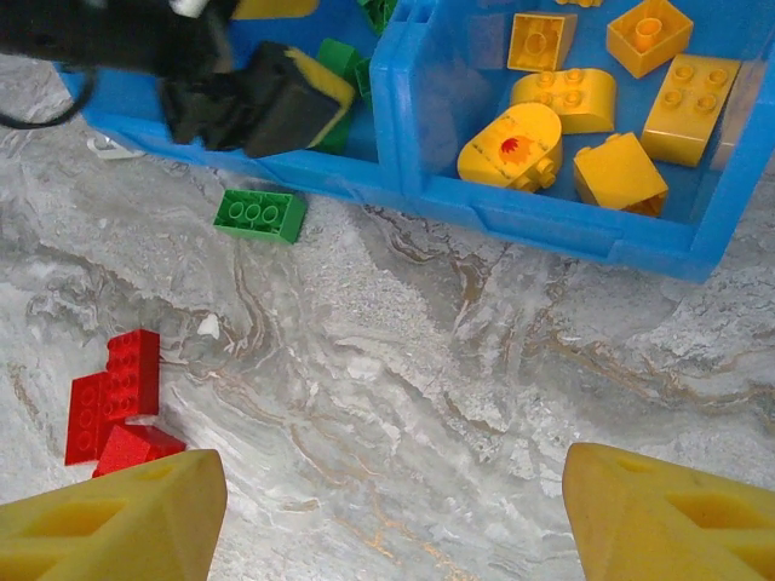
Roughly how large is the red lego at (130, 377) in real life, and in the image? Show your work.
True size ≈ 6.2 cm
Opposite edges: (130, 332), (130, 415)
Apparent size = 415 - 332 = 83 px
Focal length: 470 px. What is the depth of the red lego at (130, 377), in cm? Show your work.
Distance from the camera = focal length · true size / apparent size = 470 · 6.2 / 83 = 35.1 cm
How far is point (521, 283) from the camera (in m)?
0.279
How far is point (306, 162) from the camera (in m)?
0.292
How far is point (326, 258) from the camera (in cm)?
33.5
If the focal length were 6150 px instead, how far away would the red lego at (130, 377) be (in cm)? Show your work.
Distance from the camera = focal length · true size / apparent size = 6150 · 6.2 / 83 = 459.4 cm
